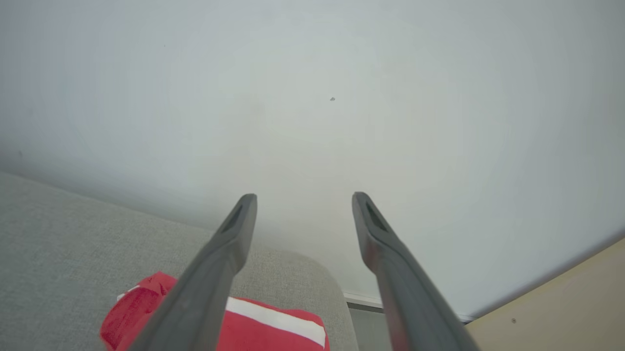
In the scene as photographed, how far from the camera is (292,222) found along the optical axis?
0.465 meters

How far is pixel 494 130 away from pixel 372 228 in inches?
16.37

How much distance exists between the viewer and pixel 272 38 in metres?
0.285

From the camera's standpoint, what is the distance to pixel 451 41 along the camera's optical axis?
0.298 meters

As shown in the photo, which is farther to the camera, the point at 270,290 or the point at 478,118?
the point at 478,118

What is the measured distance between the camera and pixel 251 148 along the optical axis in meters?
0.368

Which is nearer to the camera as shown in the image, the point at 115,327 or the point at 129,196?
the point at 115,327

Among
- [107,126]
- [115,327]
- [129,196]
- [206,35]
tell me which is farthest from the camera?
[129,196]

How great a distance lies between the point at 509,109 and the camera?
1.175 ft

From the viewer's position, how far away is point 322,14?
0.273 m

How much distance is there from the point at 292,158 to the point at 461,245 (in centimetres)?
45.6

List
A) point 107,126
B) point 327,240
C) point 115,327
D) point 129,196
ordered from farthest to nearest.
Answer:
point 327,240 > point 129,196 > point 107,126 > point 115,327

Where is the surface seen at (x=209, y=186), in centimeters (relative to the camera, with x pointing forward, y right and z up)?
(40.3, -17.3, 1.4)

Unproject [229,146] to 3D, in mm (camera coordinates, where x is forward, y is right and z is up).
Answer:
(364, -127, 74)

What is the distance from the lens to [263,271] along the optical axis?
0.309 m

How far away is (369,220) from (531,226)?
0.661 meters

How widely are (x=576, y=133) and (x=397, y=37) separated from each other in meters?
0.379

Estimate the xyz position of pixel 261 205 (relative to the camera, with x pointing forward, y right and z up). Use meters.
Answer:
(0.436, -0.093, -0.019)

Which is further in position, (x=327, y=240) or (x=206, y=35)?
(x=327, y=240)

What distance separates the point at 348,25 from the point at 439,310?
1.057 feet

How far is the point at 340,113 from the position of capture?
0.346 meters

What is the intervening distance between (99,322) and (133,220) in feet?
0.388

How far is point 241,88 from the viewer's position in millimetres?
316
